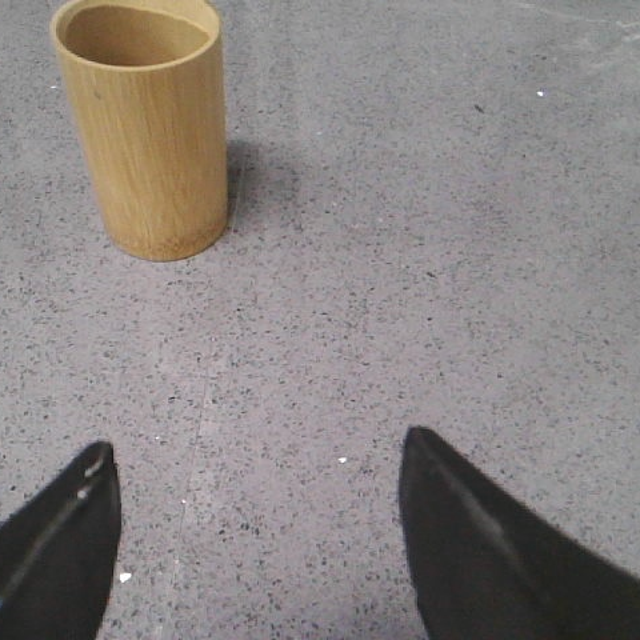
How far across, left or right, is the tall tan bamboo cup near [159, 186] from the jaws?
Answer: 5.5 centimeters left
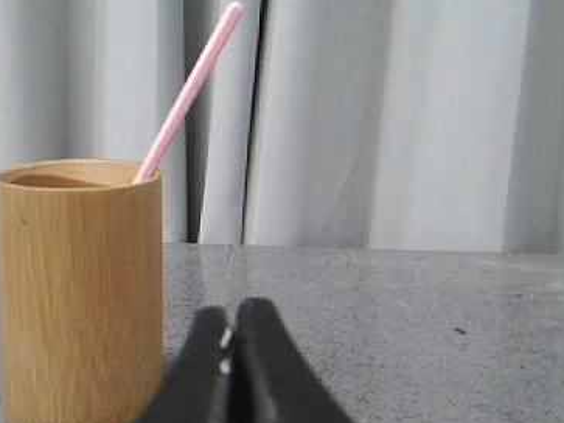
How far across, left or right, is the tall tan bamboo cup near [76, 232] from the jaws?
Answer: 7.1 centimeters left
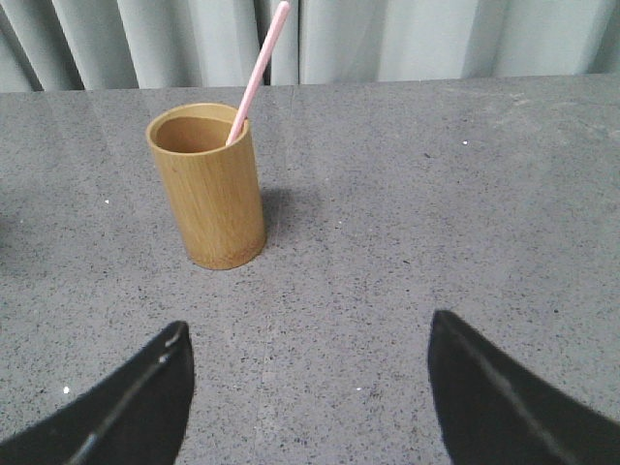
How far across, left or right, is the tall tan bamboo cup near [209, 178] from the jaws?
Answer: 7.9 centimeters left
